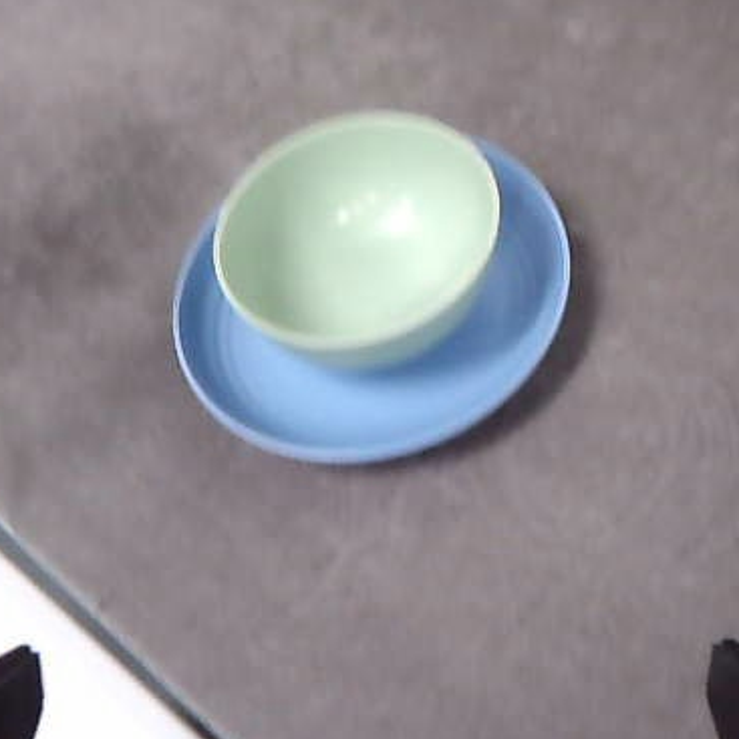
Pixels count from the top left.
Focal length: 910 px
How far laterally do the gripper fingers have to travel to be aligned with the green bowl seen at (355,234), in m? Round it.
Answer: 0.01 m left
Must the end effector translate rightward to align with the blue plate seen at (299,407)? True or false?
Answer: false
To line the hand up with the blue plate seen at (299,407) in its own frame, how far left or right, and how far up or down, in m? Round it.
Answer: 0.04 m left, 0.07 m down
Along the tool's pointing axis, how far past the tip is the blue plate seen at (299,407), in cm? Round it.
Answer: ~31 cm
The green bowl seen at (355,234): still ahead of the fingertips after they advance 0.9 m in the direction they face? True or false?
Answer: false
